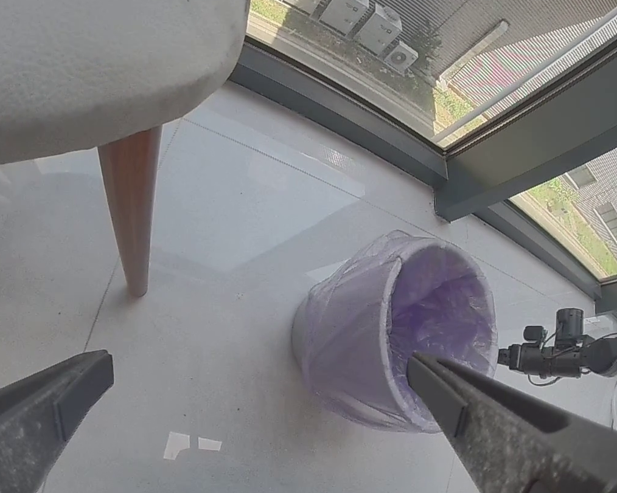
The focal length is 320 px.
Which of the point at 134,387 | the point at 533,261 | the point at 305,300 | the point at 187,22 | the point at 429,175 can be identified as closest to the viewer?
the point at 187,22

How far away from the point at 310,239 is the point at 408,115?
391 mm

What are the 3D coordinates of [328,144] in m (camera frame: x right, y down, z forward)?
(0.048, -0.215, 0.655)

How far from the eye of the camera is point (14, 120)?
4.0 cm

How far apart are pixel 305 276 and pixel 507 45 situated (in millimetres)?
586

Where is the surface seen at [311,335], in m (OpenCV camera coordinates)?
(0.006, 0.106, 0.379)

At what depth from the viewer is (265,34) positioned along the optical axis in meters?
0.540

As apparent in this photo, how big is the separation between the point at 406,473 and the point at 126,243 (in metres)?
0.686

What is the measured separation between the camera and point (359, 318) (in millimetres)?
330

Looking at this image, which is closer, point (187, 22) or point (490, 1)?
point (187, 22)

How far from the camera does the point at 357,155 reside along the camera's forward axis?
0.690m

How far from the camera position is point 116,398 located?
0.360 meters

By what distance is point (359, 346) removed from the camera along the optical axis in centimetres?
32.2

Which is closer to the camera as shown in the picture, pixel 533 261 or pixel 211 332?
pixel 211 332

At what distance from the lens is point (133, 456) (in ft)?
1.157

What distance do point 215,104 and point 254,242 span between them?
0.275m

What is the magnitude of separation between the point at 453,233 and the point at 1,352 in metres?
0.948

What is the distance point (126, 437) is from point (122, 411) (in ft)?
0.125

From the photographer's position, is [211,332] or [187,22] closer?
[187,22]

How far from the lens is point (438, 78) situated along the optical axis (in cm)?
59.9

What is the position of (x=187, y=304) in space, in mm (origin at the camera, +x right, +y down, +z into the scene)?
(-174, 88, 441)

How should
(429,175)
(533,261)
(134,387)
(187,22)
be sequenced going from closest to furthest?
(187,22)
(134,387)
(429,175)
(533,261)

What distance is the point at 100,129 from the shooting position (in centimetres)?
5.6
